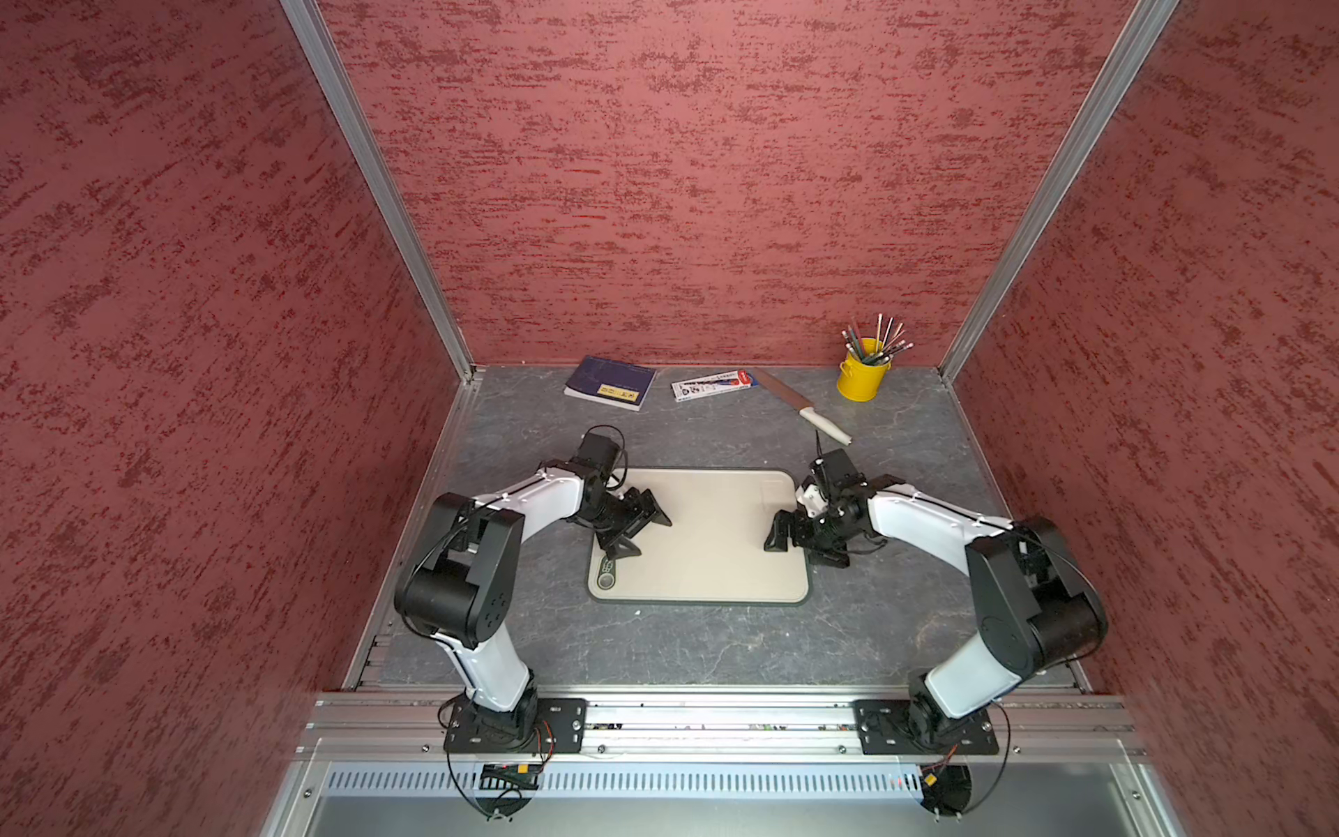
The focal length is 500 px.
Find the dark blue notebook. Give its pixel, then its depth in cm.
(623, 386), 118.3 cm
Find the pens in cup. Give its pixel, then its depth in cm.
(886, 347), 111.2 cm
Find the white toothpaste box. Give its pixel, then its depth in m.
(687, 390), 1.173 m
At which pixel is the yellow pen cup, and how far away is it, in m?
(858, 379), 1.133 m
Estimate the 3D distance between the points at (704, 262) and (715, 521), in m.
0.52
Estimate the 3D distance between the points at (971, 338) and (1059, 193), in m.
0.34
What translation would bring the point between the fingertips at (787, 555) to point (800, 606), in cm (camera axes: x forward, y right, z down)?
-4.0, 1.5, 7.7
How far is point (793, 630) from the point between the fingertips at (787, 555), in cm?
12.4
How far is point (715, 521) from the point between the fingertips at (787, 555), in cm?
14.7
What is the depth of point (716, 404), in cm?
116.9
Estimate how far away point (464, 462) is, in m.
1.07
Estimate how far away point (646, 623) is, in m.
0.85
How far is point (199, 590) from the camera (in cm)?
58.1
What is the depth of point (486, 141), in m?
0.86
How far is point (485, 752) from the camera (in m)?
0.73
